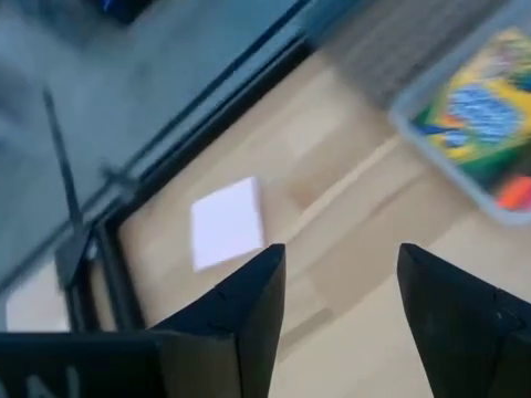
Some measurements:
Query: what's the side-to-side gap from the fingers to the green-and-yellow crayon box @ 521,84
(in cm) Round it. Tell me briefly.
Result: That's 14 cm to the right.
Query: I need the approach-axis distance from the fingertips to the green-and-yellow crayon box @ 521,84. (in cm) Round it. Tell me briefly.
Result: 16 cm more.
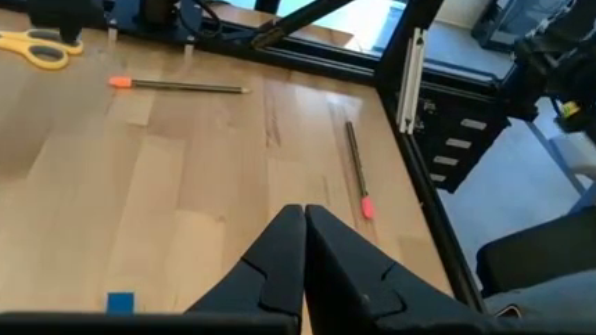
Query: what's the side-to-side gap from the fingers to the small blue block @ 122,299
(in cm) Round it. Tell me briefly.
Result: That's 12 cm to the left.
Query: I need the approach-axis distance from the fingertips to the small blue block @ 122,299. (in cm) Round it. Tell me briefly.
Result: 20 cm more.
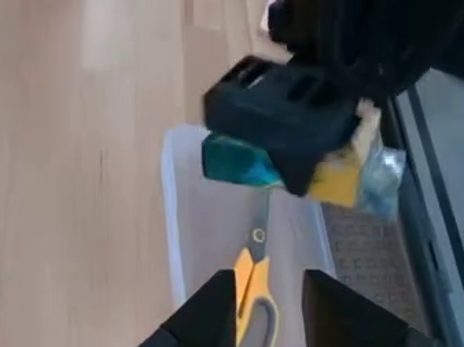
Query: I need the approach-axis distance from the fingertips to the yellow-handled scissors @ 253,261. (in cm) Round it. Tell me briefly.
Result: 24 cm more.
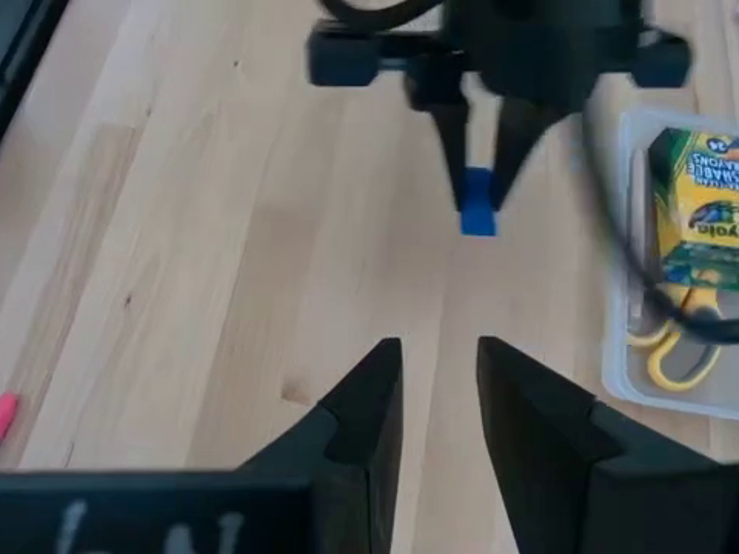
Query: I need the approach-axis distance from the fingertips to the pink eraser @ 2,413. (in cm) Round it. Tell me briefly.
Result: 15 cm more.
